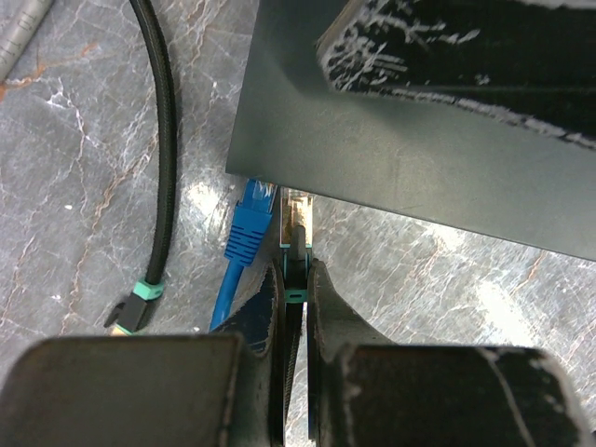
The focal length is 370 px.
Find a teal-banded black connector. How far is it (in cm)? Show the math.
Pixel: (131, 314)
Edges: (124, 299), (151, 316)
Apparent size = sqrt((151 - 124)^2 + (316 - 299)^2) = 32 px
Real size ≈ 1.3 cm
Depth = focal length * real size / apparent size = 370 * 1.3 / 32 = 15.0 cm
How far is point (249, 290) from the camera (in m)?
0.153
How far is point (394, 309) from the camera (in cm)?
16.2
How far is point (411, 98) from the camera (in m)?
0.079
